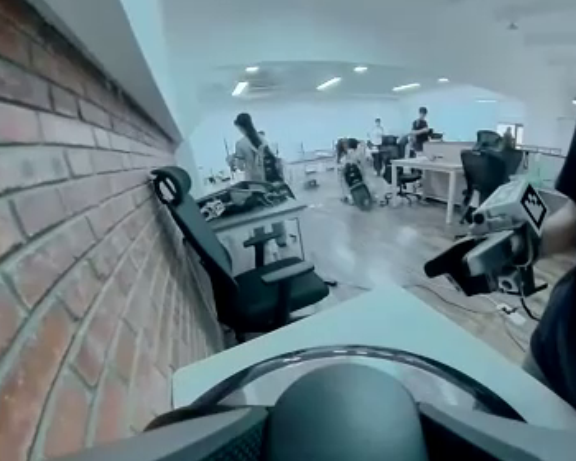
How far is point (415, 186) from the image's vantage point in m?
4.00

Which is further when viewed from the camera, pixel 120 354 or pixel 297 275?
pixel 297 275

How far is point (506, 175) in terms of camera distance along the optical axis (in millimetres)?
1688

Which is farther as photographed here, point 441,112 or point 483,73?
point 441,112

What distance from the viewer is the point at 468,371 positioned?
0.32 metres

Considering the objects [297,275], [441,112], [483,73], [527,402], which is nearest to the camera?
[527,402]

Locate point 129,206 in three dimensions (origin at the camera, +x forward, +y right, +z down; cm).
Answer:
(67.0, -44.0, -7.9)

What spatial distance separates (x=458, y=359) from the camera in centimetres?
35.4

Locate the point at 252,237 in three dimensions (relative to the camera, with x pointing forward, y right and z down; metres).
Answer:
(1.610, -0.225, 0.044)

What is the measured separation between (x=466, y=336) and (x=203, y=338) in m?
0.96

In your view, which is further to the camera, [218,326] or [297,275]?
[218,326]

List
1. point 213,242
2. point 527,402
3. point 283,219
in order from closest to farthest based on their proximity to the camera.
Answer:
point 527,402, point 213,242, point 283,219

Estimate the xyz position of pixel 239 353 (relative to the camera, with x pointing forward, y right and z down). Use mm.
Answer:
(513, -117, 267)

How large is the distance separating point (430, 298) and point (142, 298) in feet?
6.18

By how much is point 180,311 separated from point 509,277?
90.4 cm

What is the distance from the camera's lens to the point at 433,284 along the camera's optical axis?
1.84m

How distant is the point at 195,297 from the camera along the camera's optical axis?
46.97 inches

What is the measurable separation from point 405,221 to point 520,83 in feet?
10.22

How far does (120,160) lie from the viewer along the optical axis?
0.70m

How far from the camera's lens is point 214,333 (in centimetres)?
130.3

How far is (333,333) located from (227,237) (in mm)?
1226

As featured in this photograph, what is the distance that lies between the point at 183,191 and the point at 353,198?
348.8 centimetres

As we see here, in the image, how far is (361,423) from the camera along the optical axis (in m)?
0.07
